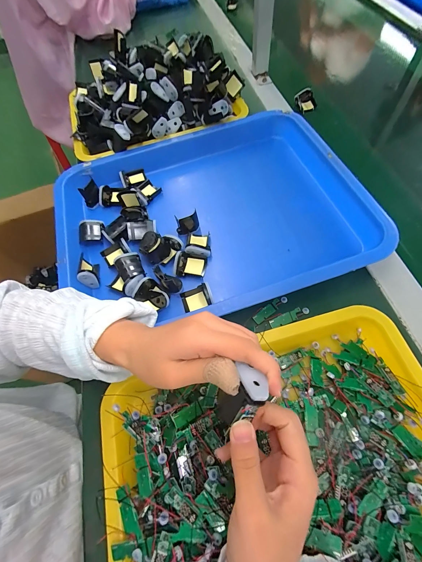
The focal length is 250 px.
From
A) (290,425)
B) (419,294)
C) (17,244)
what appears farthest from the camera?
(17,244)

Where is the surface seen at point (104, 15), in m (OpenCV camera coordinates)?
(-0.275, -0.684, 0.682)

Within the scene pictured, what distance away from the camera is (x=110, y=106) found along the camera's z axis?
1.593ft

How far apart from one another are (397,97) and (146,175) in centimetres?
79.1

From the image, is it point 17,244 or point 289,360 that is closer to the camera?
point 289,360

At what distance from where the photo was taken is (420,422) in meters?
0.235

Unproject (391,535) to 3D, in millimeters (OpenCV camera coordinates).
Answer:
(150, 212, 195)

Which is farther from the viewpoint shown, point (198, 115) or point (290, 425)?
point (198, 115)

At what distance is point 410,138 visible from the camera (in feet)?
3.659

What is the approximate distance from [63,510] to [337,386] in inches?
11.48

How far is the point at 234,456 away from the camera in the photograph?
158 mm

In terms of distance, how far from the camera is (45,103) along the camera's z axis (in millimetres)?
966

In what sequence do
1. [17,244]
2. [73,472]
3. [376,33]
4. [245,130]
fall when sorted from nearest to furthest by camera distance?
[73,472] → [245,130] → [17,244] → [376,33]

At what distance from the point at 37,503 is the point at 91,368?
0.383 feet

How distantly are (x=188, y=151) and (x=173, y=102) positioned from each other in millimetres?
90

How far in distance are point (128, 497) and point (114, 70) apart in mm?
626

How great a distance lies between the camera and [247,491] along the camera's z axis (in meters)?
0.145

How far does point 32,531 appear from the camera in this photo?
19.1 cm

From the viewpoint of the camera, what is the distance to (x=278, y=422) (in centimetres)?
17.2

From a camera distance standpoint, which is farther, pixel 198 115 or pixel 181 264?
pixel 198 115

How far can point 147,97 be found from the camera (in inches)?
17.56

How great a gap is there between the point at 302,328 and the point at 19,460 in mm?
295

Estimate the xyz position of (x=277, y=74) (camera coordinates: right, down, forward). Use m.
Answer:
(0.337, -1.031, 1.289)
